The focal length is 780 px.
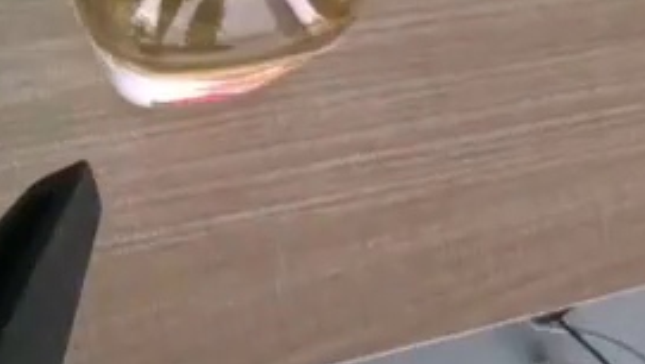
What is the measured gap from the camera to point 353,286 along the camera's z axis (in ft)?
1.00

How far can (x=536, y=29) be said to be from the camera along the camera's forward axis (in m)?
0.33

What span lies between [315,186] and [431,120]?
56 mm

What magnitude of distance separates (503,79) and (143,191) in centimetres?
15.3

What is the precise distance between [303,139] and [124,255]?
81 millimetres

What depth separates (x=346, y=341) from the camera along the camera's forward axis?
30.4 centimetres

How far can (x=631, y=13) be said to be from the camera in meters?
0.34

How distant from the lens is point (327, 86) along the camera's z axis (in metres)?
0.31

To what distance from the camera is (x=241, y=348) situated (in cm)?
29.5

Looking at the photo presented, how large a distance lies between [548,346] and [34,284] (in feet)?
4.04

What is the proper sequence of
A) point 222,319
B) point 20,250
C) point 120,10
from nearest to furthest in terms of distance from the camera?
1. point 20,250
2. point 120,10
3. point 222,319

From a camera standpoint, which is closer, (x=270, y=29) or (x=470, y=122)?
(x=270, y=29)

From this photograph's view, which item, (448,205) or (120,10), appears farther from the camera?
(448,205)

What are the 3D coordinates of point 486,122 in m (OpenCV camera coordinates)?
(0.068, -0.025, 0.321)

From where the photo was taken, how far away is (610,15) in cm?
33.5

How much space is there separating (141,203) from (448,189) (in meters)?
0.12

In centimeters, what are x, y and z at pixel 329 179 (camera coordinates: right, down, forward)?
(0.3, -0.1, 30.6)

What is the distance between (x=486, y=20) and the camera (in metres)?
0.32

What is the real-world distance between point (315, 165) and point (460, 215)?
0.06 metres

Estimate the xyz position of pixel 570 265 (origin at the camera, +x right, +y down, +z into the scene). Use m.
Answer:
(0.106, 0.036, 0.328)

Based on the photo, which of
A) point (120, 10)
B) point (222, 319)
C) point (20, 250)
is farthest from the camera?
point (222, 319)

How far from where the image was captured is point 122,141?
289mm

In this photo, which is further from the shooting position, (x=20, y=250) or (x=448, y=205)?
(x=448, y=205)
